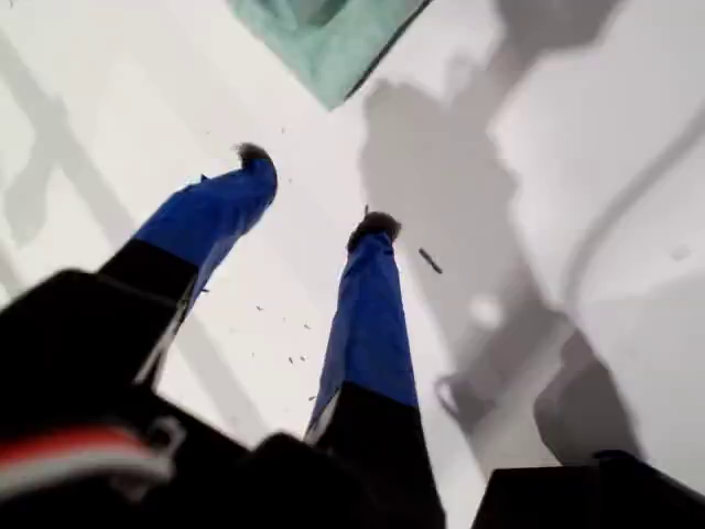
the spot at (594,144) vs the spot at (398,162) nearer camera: The spot at (594,144)
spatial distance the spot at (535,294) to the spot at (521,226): 1 inch
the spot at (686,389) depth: 8 inches
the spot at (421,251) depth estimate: 10 inches
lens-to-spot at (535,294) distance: 9 inches
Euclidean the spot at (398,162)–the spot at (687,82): 4 inches
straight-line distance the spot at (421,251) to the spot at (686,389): 5 inches
